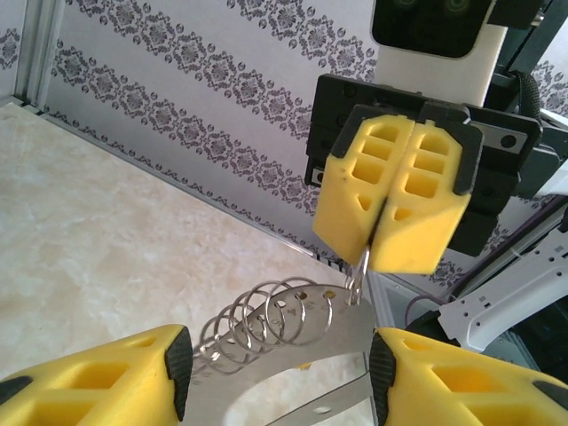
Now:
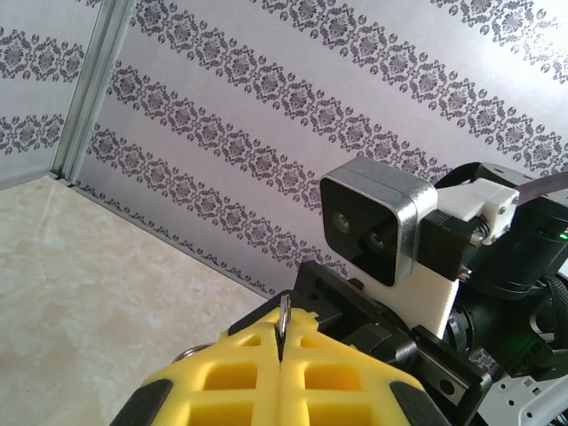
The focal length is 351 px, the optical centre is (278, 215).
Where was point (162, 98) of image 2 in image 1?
[133, 12]
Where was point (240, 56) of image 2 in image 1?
out of view
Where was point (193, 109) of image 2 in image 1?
[169, 26]
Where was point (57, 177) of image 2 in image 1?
[22, 103]
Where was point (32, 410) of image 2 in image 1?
[49, 344]
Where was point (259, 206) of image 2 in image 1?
[245, 134]
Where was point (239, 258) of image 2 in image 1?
[225, 187]
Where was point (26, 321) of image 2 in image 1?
[24, 263]
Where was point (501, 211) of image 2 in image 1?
moved
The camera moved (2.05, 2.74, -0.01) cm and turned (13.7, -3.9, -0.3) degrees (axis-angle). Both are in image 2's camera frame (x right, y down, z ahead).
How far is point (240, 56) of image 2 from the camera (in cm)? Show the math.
Same point in image 1: out of view, so can't triangulate
Depth by eye: about 61.9 cm
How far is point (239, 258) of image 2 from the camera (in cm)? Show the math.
Same point in image 1: (225, 187)
Lens distortion: small
Without the rotation = (225, 187) rotated by (-13.7, 3.9, 0.3) degrees = (249, 271)
Parallax in y = 271 - 258 = 13 px
Pixels from centre = 271 - 215 = 56 px
Depth = (focal length * move down - pixels from centre * move ahead) / parallax = (351 * 2.74 - 56 * (-0.01)) / 13 = (961.74 - (-0.56)) / 13 = 962.3 / 13 = 74.0 cm
